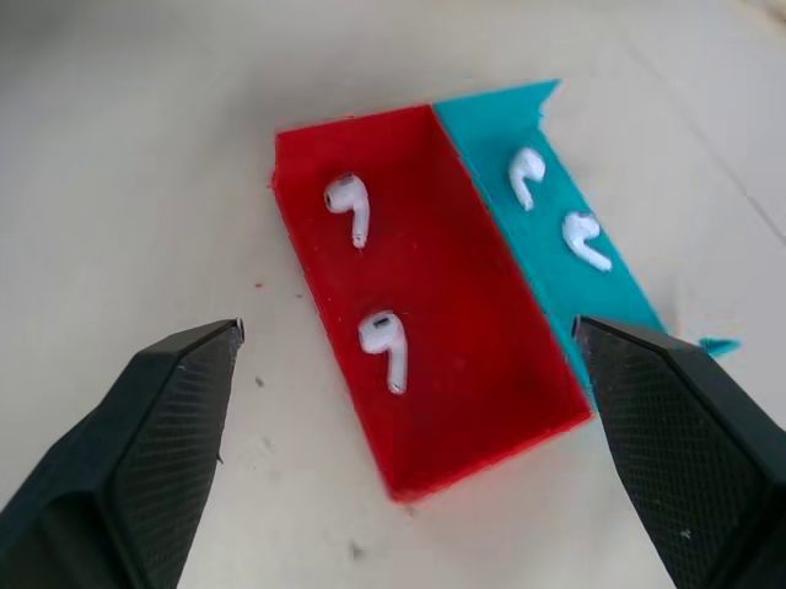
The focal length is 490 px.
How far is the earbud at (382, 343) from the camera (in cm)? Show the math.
Actual size: about 3.5 cm
Edges: (376, 313), (394, 393)
Size in the image = sqrt((394 - 376)^2 + (393 - 313)^2) = 82 px
Depth = focal length * actual size / size in the image = 490 * 3.5 / 82 = 20.9 cm
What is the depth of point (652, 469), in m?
0.076
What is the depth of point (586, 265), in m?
0.250
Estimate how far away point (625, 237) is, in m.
0.265
